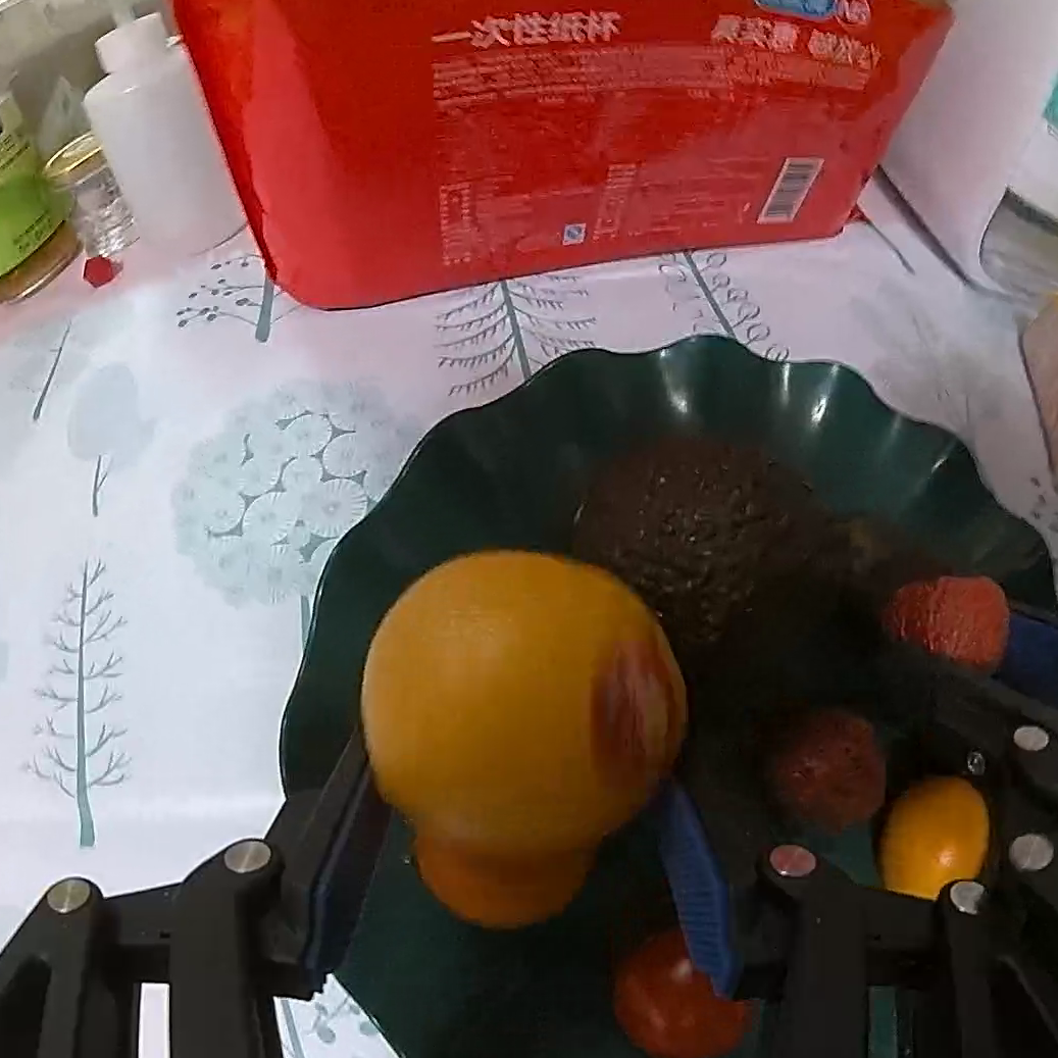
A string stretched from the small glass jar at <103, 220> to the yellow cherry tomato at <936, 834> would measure 43cm.
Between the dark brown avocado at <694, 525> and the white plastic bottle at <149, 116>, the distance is 28cm.
